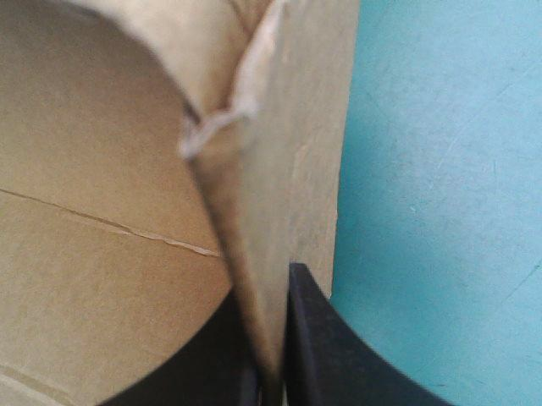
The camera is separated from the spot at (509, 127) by 9.2 in.
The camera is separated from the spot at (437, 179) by 9.6 in.
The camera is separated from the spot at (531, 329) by 8.8 in.
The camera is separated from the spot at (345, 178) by 10.2 in.
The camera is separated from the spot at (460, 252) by 9.3 in.
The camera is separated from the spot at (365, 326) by 9.7 in.
